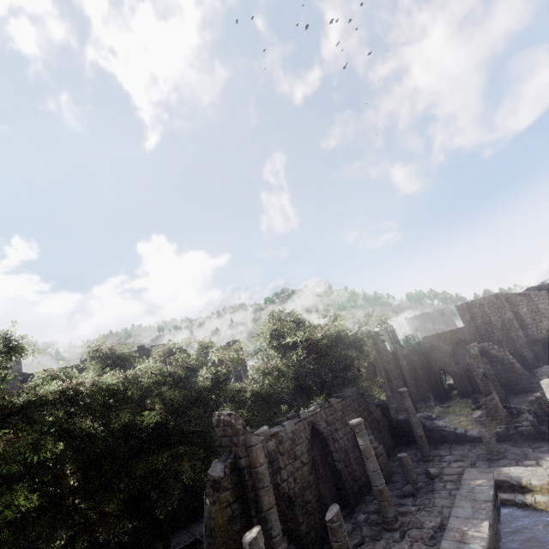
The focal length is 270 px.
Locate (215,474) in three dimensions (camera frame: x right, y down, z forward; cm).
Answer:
(-199, 677, 928)

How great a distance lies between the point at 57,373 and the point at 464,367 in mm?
50984

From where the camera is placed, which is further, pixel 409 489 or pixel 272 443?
pixel 409 489

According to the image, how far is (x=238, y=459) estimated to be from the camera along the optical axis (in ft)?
32.3

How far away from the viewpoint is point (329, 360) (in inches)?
718

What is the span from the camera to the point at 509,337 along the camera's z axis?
40.3 metres

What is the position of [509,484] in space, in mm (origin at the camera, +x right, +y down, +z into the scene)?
(9996, 8936, 11695)

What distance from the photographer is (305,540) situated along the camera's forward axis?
1073 centimetres

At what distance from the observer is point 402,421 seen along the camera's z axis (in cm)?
1958

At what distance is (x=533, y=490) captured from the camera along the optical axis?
36.6 feet

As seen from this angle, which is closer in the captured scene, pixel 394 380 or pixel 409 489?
pixel 409 489

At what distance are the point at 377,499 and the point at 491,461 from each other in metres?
7.62

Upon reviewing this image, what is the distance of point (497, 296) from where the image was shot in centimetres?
4169

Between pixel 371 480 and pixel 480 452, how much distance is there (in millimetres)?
8775

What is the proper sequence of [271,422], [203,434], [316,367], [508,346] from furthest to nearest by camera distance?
[508,346] > [316,367] > [271,422] > [203,434]

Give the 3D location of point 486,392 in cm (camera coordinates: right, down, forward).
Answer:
(2261, 1256, 2923)

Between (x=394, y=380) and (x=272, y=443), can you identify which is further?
(x=394, y=380)

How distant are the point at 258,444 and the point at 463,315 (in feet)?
149

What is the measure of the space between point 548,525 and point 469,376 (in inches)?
1557

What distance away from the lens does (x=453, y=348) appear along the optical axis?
43.9m

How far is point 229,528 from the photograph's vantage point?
8781 mm

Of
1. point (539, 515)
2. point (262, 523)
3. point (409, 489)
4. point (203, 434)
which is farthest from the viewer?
point (203, 434)

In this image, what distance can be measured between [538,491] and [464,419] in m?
19.1
